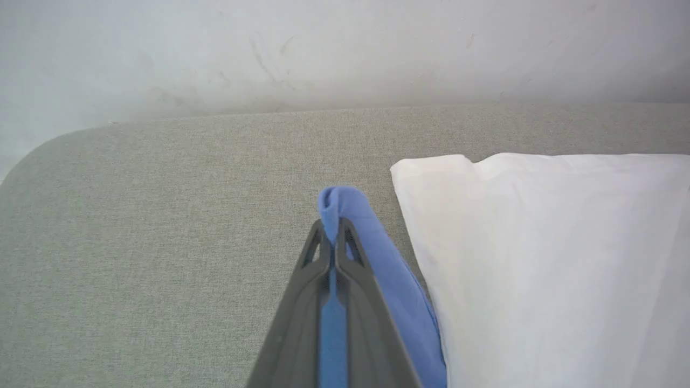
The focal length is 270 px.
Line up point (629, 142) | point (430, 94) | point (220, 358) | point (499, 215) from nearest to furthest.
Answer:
point (220, 358)
point (499, 215)
point (629, 142)
point (430, 94)

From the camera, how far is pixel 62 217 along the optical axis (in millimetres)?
251

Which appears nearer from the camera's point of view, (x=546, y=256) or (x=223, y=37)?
(x=546, y=256)

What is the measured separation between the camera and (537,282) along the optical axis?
206 mm

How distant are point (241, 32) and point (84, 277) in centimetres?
30.9

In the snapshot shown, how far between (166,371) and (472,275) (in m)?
0.245

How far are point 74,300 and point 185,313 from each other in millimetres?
105

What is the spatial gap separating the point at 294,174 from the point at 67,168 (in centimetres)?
25.7

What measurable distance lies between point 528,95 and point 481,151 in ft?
0.788

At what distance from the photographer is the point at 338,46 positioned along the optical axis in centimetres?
34.6

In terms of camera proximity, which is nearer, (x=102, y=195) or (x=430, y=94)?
(x=102, y=195)

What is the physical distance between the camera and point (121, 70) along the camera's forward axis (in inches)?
14.91

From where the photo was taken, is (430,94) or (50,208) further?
(430,94)

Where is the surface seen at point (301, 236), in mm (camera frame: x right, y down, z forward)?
(-37, 44, 233)

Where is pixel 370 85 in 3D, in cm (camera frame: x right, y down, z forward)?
(4.1, -15.7, 40.9)

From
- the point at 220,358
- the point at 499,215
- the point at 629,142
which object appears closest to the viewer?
the point at 220,358

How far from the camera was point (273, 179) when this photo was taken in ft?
0.859

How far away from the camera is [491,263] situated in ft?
0.704

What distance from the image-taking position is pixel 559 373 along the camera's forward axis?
18.0cm

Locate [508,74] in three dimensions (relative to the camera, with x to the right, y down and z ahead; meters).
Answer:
(0.244, -0.166, 0.384)

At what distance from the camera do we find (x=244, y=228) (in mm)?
238

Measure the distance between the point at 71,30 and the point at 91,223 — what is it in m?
0.263

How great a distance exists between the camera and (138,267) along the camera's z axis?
0.226m
